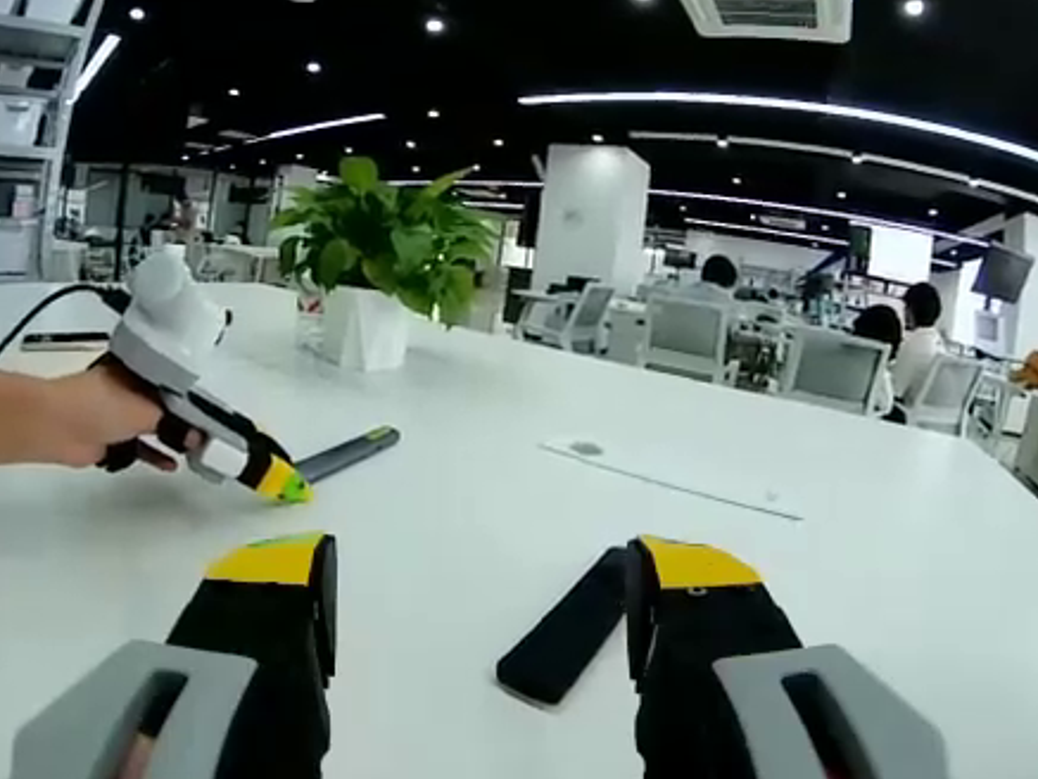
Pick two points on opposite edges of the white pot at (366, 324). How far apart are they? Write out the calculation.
Actual span ≈ 13.5 cm
Opposite edges: (324, 328), (407, 328)
Span in pixels = 407 - 324 = 83 px
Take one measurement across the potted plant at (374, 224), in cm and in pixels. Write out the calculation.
Actual span ≈ 25.3 cm
Opposite edges: (342, 162), (420, 314)
Span in pixels = √((420 - 342)² + (314 - 162)²) = 171 px
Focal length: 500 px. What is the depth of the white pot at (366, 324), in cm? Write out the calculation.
Depth = focal length · actual span / span in pixels = 500 · 13.5 / 83 = 81.3 cm
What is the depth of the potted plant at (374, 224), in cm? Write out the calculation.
Depth = focal length · actual span / span in pixels = 500 · 25.3 / 171 = 74.0 cm
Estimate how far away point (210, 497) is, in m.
0.321
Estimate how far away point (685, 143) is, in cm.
490.8
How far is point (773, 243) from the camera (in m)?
4.881
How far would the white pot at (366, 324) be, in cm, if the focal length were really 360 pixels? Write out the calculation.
Depth = focal length · actual span / span in pixels = 360 · 13.5 / 83 = 58.6 cm
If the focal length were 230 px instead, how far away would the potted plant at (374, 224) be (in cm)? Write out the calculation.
Depth = focal length · actual span / span in pixels = 230 · 25.3 / 171 = 34.0 cm
